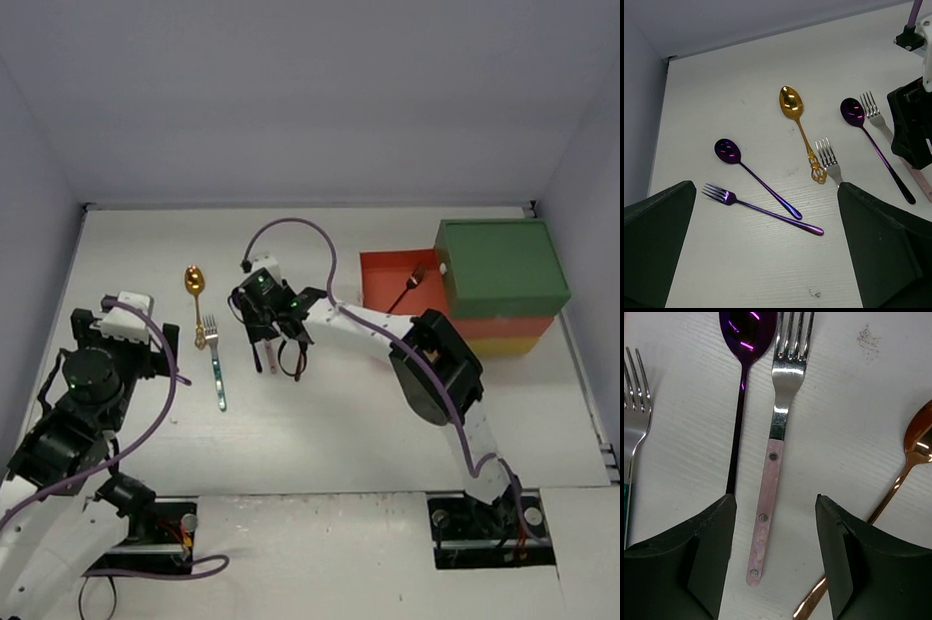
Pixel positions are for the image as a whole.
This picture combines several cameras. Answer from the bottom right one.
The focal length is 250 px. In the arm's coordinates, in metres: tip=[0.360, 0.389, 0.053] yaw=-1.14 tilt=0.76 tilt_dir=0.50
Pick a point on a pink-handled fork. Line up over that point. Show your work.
Pink-handled fork: at (771, 473)
Spot straight below the gripper: (778, 488)
Offset right in the image ≈ -0.006 m
Offset up in the image ≈ 0.011 m
Image right, in the arm's axes = (cos(yaw), sin(yaw)) = (cos(-1.14), sin(-1.14)) = (0.418, -0.909)
Image up, in the arm's axes = (-sin(yaw), cos(yaw)) = (0.909, 0.418)
Move = offset right * image right + offset up * image up = -0.006 * (0.418, -0.909) + 0.011 * (0.909, 0.418) = (0.007, 0.010) m
Goal = tip + move = (0.360, 0.389) + (0.007, 0.010) = (0.367, 0.399) m
Length of the move = sqrt(0.007^2 + 0.010^2) = 0.012 m
Lined up before the move (within 0.02 m)? 0.012 < 0.02, so yes
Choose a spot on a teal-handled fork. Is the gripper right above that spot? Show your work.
Teal-handled fork: at (626, 440)
Spot straight below the gripper: (778, 488)
Offset right in the image ≈ -0.118 m
Offset up in the image ≈ 0.036 m
Image right, in the arm's axes = (cos(yaw), sin(yaw)) = (cos(-1.14), sin(-1.14)) = (0.418, -0.909)
Image up, in the arm's axes = (-sin(yaw), cos(yaw)) = (0.909, 0.418)
Move = offset right * image right + offset up * image up = -0.118 * (0.418, -0.909) + 0.036 * (0.909, 0.418) = (-0.017, 0.122) m
Goal = tip + move = (0.360, 0.389) + (-0.017, 0.122) = (0.343, 0.511) m
Length of the move = sqrt((-0.017)^2 + 0.122^2) = 0.123 m
Lined up (within 0.02 m)? 0.123 >= 0.02, so no
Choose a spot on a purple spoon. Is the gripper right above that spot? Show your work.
Purple spoon: at (746, 331)
Spot straight below the gripper: (778, 488)
Offset right in the image ≈ -0.020 m
Offset up in the image ≈ 0.106 m
Image right, in the arm's axes = (cos(yaw), sin(yaw)) = (cos(-1.14), sin(-1.14)) = (0.418, -0.909)
Image up, in the arm's axes = (-sin(yaw), cos(yaw)) = (0.909, 0.418)
Move = offset right * image right + offset up * image up = -0.020 * (0.418, -0.909) + 0.106 * (0.909, 0.418) = (0.088, 0.062) m
Goal = tip + move = (0.360, 0.389) + (0.088, 0.062) = (0.448, 0.451) m
Length of the move = sqrt(0.088^2 + 0.062^2) = 0.108 m
Lined up (within 0.02 m)? 0.108 >= 0.02, so no
